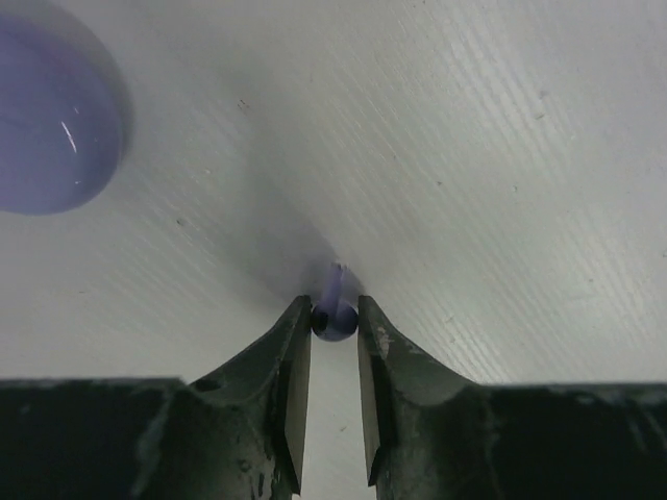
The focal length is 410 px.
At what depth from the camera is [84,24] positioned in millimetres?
99

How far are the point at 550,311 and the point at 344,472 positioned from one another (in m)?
0.131

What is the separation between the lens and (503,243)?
138mm

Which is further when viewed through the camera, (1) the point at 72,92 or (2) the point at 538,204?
(2) the point at 538,204

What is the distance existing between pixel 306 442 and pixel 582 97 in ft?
0.581

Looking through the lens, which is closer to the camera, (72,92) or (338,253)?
(72,92)

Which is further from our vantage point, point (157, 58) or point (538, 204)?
point (538, 204)

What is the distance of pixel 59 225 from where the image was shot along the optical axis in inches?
5.01

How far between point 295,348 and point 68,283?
0.094 m

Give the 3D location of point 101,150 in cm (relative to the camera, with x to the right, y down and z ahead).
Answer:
(-6.2, -2.6, 10.4)

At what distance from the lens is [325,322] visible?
142mm

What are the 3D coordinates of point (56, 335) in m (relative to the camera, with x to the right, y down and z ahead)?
(-0.106, 0.033, 0.151)

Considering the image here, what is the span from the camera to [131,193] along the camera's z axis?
0.403 ft

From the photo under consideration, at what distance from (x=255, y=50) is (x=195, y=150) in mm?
33

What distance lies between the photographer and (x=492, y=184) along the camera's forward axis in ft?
0.414

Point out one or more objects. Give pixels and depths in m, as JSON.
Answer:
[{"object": "tiny lavender earbud", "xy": [335, 325], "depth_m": 0.142}, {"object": "lavender disc", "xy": [49, 116], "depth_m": 0.094}]

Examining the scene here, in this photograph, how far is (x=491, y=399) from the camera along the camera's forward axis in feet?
0.111

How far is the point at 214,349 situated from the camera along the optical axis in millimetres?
158
